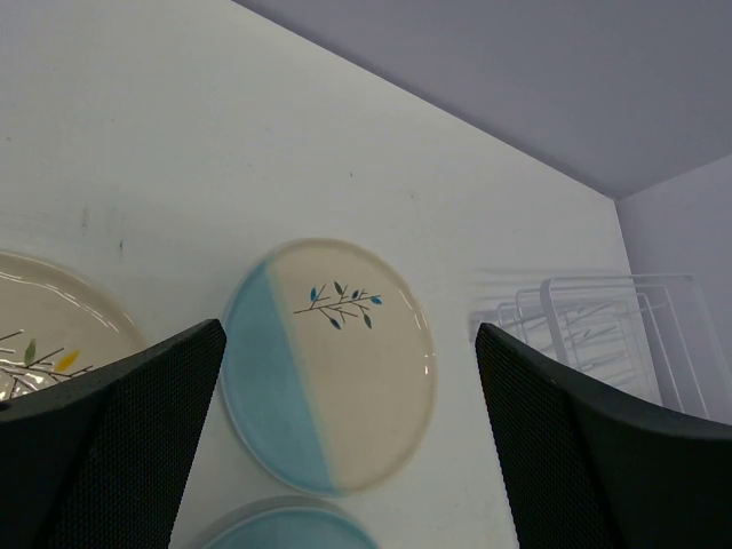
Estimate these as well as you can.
[request] Check whether the distance from the camera to the surface at column 333, row 530 exceeds 0.23 m. Yes or no?
[reply] yes
[request] How much distance separates the camera from the surface at column 661, row 379?
[reply] 0.739 m
[request] So is the surface at column 156, row 160 further from the camera than 0.2 m, would you say? Yes or no?
[reply] yes
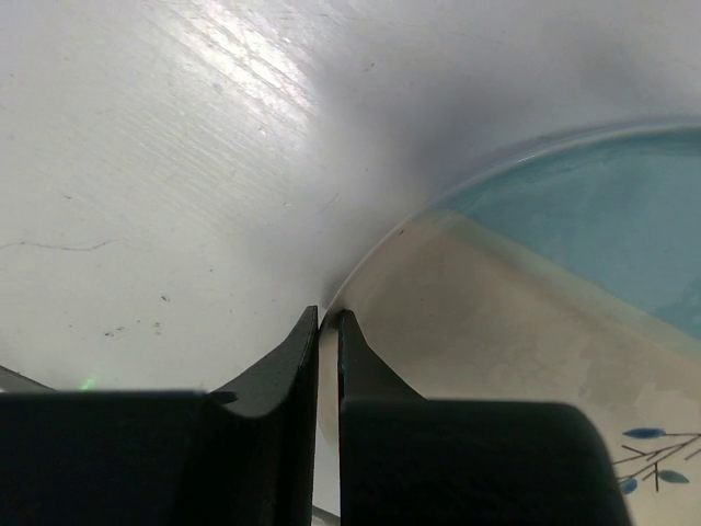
[request] Check whether the distance from the camera to the surface at column 58, row 35 exceeds 0.3 m. Yes or no?
[reply] no
[request] How much distance separates the camera from the surface at column 617, row 92?
[reply] 0.113 m
[request] So is the surface at column 37, row 107 further from the camera than 0.3 m, would you say? Yes or no?
[reply] no
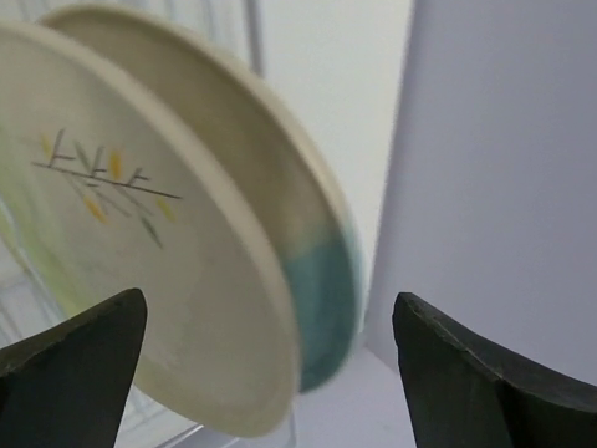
[request] Check whether the distance from the camera to the surface at column 136, row 116 exceeds 0.32 m. Yes or no?
[reply] no
[request] How much distance separates the camera from the surface at column 335, row 418?
[reply] 0.557 m
[request] So is the surface at column 440, row 240 further from the camera than 0.2 m, would you say? Yes or no?
[reply] yes
